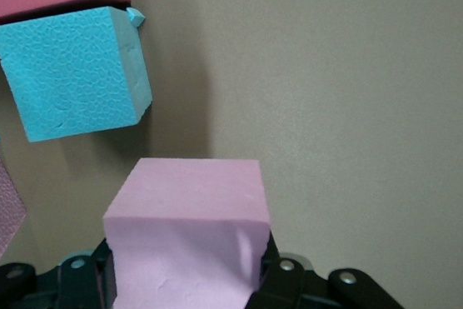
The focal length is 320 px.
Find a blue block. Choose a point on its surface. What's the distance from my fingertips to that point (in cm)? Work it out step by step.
Where the fingertips would meet: pixel (193, 244), depth ≈ 16.4 cm
Blue block: pixel (74, 67), depth ≈ 15.6 cm
Forward = object depth − fingertip depth = 15.6 − 16.4 = -0.8 cm
Right of the fingertips ≈ -5.7 cm
Down from the fingertips ≈ -8.9 cm
Distance = √(forward² + right² + down²) = √((-0.8)² + (-5.7)² + (-8.9)²) = 10.6 cm
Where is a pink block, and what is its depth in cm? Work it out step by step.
Location: (187, 221)
Edges: (107, 238), (267, 238)
Size in pixels = 267 − 107 = 160 px
Physical size ≈ 6.0 cm
Depth = focal length × physical size / size in pixels = 320 × 6.0 / 160 = 12.0 cm
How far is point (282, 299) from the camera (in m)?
0.090
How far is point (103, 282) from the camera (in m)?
0.116
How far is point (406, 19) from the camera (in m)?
0.215
